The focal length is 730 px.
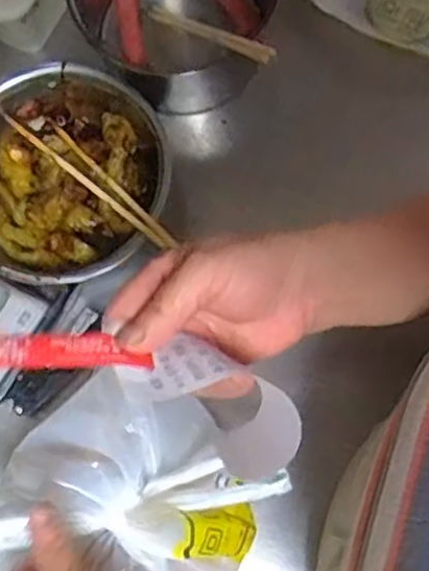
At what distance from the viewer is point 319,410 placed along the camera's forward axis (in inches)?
24.31

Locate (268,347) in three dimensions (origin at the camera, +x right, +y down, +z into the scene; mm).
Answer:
(30, 34, 402)

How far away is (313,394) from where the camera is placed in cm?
61.7

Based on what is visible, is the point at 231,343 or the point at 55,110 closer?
the point at 231,343

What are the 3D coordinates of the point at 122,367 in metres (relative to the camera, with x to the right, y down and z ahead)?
(-0.044, 0.040, 0.348)

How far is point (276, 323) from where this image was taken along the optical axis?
1.294ft

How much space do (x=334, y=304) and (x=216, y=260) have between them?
0.082 meters

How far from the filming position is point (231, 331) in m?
0.397

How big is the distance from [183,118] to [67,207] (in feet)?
0.465

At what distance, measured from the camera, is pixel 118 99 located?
0.641 m

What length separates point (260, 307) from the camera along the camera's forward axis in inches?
14.95

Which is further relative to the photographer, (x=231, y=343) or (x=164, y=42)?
(x=164, y=42)

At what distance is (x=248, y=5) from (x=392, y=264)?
41.8 centimetres

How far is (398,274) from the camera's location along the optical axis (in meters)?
0.409

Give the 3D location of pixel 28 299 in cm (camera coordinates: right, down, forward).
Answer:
(-15.3, 1.2, 60.9)

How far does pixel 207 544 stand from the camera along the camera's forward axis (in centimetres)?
47.8

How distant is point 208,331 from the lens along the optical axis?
0.399 metres

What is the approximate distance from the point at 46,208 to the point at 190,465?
0.265 metres

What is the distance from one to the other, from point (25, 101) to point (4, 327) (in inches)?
7.98

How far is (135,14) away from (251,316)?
0.429m
